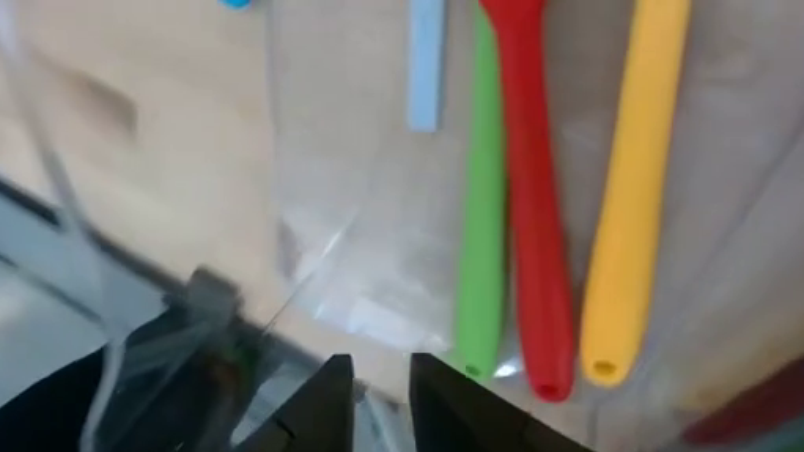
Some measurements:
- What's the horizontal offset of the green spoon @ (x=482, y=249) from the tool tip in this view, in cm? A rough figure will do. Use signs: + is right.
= +4
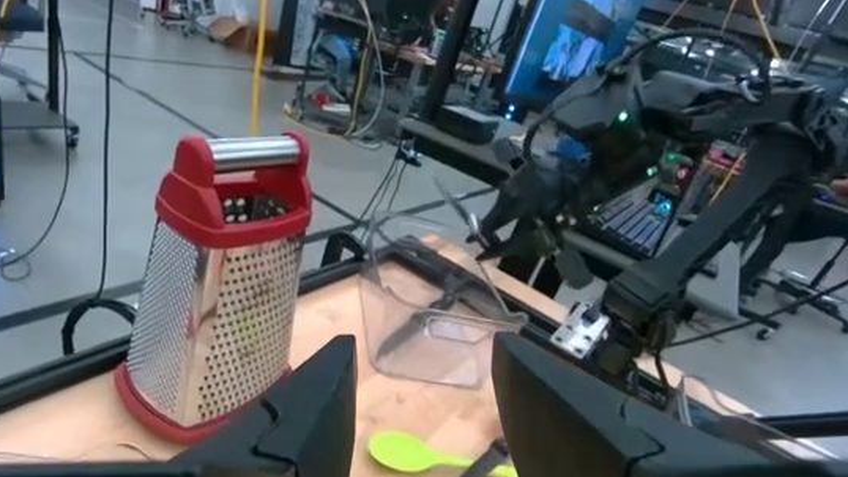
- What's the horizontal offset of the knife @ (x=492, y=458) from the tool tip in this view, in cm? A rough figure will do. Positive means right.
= +10
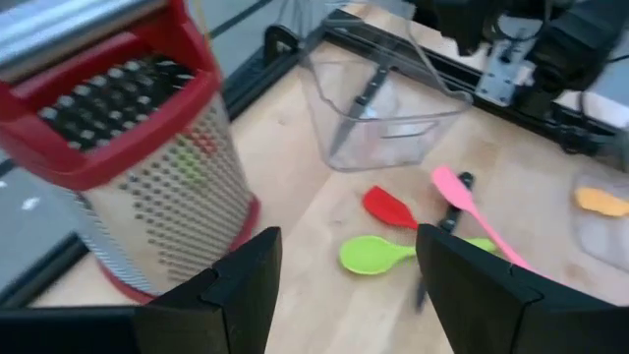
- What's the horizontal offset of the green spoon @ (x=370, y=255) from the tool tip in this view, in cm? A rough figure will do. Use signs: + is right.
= +5
